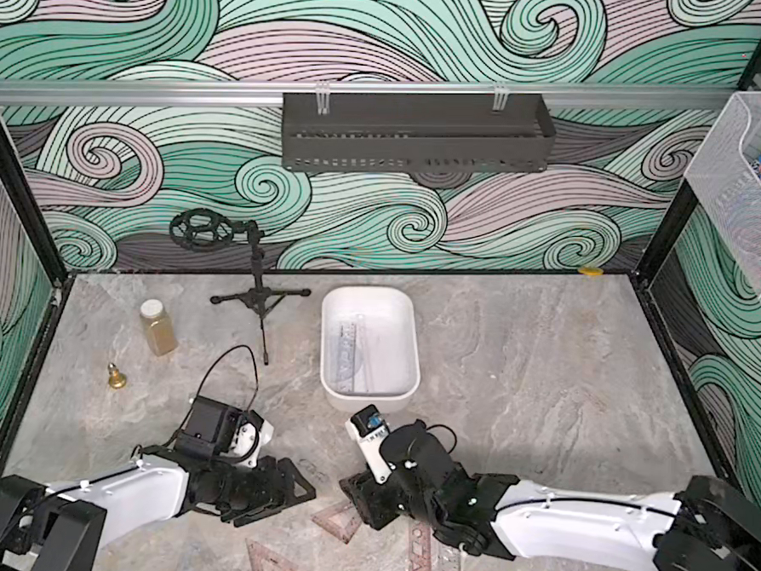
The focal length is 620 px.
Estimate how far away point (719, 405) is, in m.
1.061
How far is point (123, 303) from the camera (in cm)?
119.3
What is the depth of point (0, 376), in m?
1.073
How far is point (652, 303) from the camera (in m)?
1.257
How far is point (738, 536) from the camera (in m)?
0.500
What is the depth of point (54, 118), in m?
1.023
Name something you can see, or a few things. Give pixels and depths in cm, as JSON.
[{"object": "clear semicircle protractor", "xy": [348, 353], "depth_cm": 110.7}, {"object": "spice jar with white lid", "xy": [162, 340], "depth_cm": 108.7}, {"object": "black tripod headphone stand", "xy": [205, 230], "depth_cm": 97.3}]
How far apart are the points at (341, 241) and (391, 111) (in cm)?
30.7
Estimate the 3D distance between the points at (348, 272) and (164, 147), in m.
0.422
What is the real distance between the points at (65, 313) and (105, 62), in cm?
46.7
